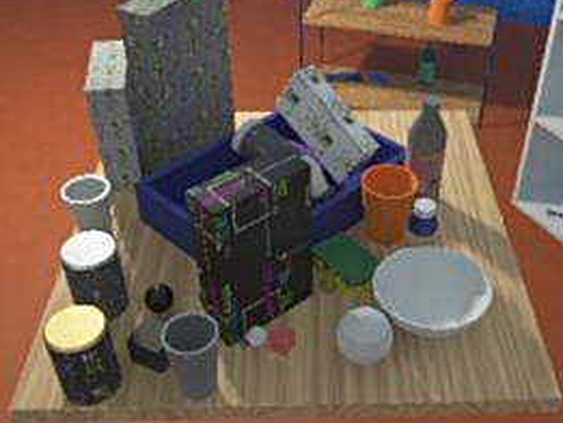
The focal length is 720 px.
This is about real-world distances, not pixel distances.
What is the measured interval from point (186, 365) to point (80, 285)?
209 mm

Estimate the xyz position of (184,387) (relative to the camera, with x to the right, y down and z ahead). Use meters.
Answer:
(-0.119, 0.218, 0.897)

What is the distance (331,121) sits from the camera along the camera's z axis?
1.171m

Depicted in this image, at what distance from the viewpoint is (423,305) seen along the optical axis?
40.27 inches

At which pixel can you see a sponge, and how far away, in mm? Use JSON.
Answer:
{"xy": [346, 264], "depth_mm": 1058}

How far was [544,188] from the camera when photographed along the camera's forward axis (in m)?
2.240

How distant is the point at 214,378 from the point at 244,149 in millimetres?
416

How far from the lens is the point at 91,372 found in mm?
875

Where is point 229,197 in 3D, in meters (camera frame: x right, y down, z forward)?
(-0.060, -0.016, 0.856)

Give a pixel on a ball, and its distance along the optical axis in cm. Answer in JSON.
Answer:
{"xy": [365, 335], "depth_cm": 90.2}

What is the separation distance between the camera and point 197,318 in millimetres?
896

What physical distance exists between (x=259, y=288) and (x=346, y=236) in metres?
0.207

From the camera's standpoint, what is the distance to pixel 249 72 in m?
2.919

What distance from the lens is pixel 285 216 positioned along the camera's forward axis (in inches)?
36.30

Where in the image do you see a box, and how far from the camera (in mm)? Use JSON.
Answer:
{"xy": [115, 115], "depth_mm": 1174}

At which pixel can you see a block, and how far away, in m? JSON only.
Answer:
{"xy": [147, 346], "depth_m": 0.931}

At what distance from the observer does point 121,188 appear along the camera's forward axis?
1.261 meters

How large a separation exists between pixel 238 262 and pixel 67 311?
212 millimetres
